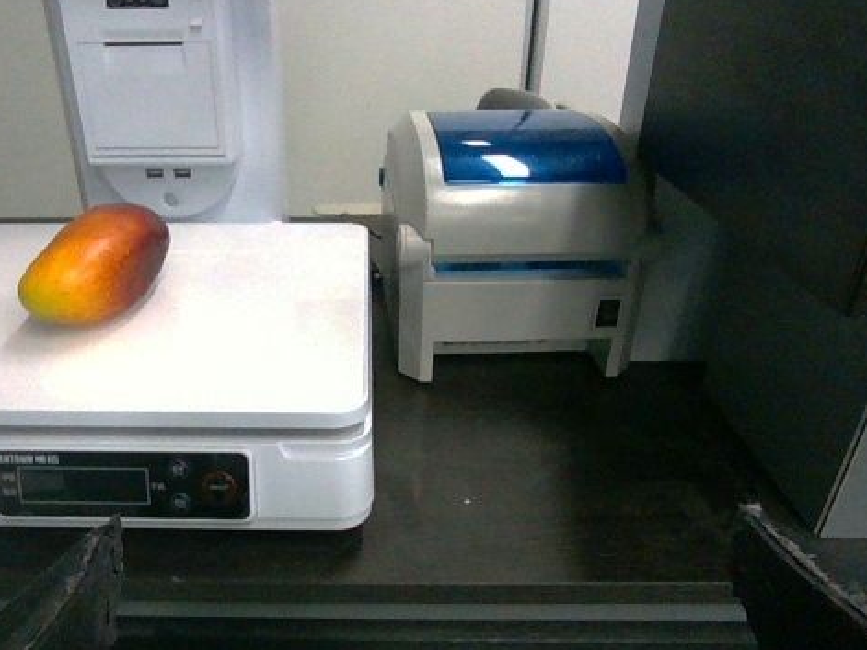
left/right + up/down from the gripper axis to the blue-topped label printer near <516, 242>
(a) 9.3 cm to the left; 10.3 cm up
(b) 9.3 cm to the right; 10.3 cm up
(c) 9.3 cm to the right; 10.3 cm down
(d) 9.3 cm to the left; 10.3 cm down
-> c
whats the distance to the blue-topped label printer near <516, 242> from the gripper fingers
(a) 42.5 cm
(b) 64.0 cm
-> a
